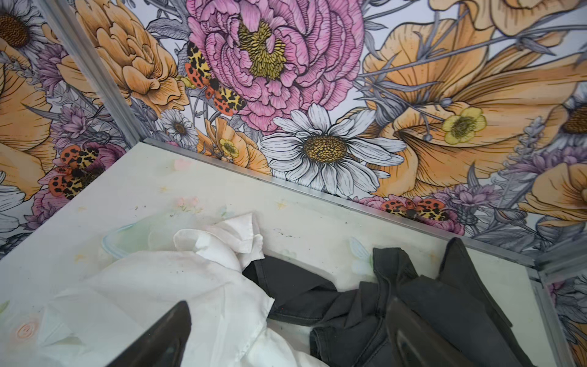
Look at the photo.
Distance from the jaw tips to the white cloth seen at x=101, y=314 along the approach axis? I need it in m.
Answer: 0.148
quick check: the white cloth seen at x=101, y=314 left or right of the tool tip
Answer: left
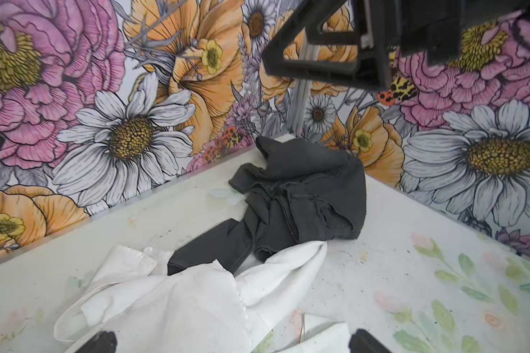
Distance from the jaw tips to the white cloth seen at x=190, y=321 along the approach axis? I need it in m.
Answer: 0.163
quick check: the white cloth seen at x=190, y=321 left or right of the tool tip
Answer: left
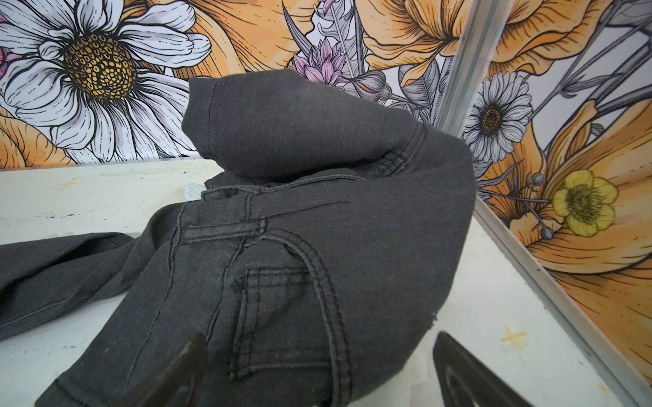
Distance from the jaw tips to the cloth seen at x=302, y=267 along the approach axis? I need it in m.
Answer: 0.043
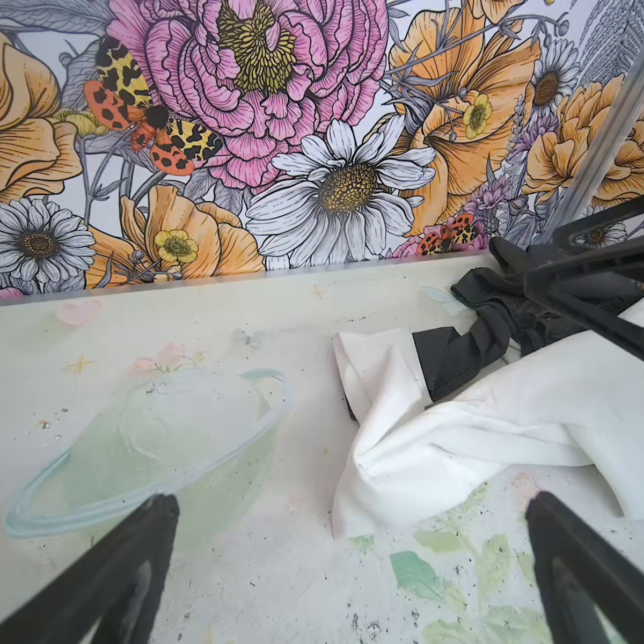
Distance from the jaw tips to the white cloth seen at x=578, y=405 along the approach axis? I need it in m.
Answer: 0.220
